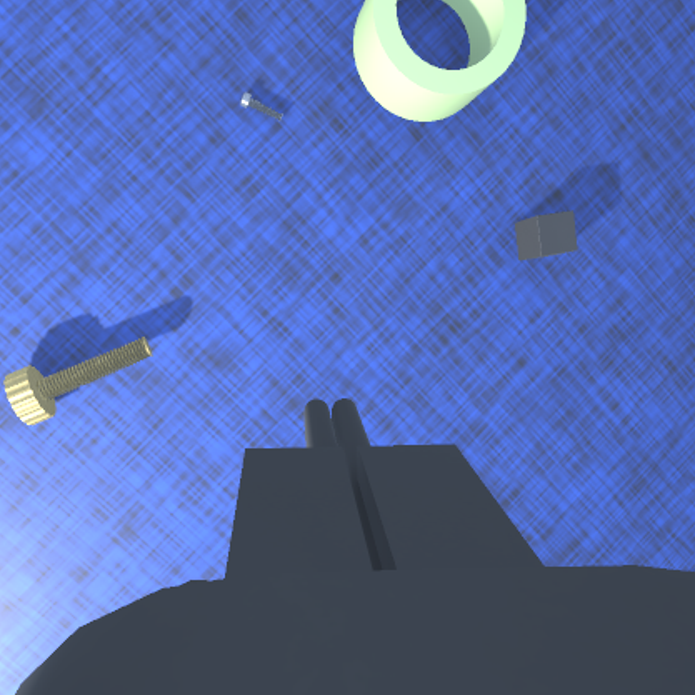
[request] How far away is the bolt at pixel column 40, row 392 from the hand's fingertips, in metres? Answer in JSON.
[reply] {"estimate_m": 0.292}
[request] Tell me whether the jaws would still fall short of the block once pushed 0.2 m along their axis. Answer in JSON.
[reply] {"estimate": true}
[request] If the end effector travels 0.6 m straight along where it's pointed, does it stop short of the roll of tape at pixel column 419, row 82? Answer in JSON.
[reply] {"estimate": false}
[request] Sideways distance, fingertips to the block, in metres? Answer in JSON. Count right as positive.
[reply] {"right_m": 0.184}
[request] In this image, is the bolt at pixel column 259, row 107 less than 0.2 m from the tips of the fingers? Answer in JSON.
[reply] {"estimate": false}
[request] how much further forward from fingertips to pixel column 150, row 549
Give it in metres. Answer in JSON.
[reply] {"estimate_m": 0.233}
